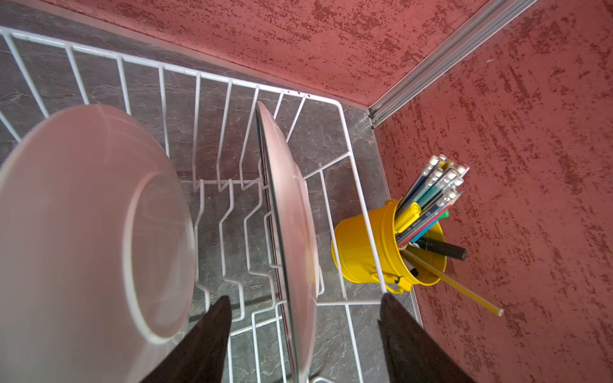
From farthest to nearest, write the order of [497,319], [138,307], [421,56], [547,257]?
1. [421,56]
2. [497,319]
3. [547,257]
4. [138,307]

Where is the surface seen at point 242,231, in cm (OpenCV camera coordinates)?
(-7.4, 5.2, 26.4)

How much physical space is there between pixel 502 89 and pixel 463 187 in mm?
151

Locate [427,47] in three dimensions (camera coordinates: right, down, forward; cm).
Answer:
(22.8, -23.7, 39.2)

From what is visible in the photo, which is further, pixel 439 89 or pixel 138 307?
pixel 439 89

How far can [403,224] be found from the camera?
0.768ft

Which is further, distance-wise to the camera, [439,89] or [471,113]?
[439,89]

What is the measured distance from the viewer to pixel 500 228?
1.077 ft

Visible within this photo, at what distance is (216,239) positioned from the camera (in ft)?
0.811

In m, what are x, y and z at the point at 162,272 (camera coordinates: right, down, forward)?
(-0.084, 0.049, 0.130)

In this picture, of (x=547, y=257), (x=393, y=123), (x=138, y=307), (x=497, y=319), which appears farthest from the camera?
(x=393, y=123)

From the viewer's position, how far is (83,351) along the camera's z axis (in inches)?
3.09

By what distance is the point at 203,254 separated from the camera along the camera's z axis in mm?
236

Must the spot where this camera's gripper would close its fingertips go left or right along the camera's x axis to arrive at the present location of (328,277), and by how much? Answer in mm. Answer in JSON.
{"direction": "right", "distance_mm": 37}

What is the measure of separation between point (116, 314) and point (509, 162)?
46.2 centimetres

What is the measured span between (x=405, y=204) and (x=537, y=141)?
0.769ft

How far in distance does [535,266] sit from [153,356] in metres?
0.438

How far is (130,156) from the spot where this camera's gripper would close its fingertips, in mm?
118

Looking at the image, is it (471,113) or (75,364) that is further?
(471,113)

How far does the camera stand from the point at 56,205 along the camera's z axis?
8.0 centimetres

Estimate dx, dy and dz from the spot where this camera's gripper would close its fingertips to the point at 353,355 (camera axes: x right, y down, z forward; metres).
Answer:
(0.068, 0.159, 0.190)

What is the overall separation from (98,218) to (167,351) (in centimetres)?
8.4

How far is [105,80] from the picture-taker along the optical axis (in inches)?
9.63

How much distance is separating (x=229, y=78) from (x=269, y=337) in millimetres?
254

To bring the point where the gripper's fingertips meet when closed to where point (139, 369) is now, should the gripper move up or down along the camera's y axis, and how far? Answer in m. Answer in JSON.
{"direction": "down", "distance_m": 0.030}

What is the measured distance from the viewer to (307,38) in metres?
0.338

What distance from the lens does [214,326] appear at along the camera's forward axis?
0.080 m
